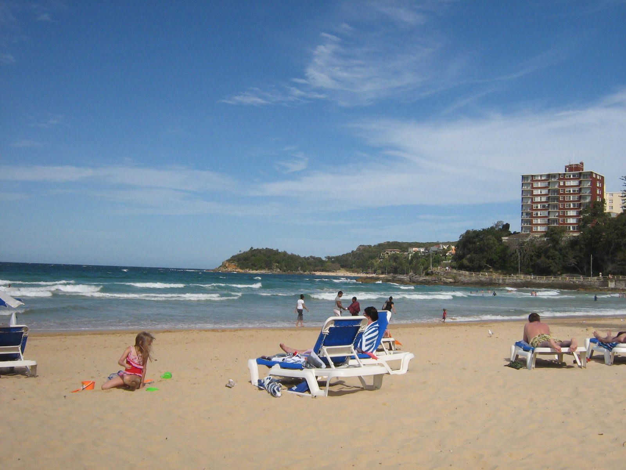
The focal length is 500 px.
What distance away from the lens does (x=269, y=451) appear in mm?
4250

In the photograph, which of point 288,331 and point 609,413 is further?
point 288,331

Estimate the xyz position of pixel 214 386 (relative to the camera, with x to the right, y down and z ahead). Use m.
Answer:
(-1.42, 2.18, 7.14)

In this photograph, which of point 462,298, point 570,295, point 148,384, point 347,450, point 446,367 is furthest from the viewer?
point 570,295

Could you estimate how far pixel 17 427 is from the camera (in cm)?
474

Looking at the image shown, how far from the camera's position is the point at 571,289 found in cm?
7038

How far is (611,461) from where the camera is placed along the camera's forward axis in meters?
3.80

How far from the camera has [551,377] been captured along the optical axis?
24.5ft

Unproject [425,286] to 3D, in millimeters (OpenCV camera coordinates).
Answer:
(17324, 7952, 76625)

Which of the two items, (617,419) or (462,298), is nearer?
(617,419)

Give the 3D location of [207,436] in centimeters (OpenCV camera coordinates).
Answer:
(-98, 188, 463)

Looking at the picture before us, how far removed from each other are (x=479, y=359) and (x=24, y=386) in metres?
7.74

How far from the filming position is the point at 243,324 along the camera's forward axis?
64.2 feet

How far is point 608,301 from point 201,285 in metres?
37.3

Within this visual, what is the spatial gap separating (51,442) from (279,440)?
200cm

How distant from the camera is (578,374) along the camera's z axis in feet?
25.2

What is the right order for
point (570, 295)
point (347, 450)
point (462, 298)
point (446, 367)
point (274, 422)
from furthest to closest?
point (570, 295) > point (462, 298) > point (446, 367) > point (274, 422) > point (347, 450)

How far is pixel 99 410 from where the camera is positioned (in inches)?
217

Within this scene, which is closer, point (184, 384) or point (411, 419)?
point (411, 419)

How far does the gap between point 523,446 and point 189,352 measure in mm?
8592

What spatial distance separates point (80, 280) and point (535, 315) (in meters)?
50.2

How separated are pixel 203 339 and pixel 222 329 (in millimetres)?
2786

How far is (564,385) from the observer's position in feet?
22.2
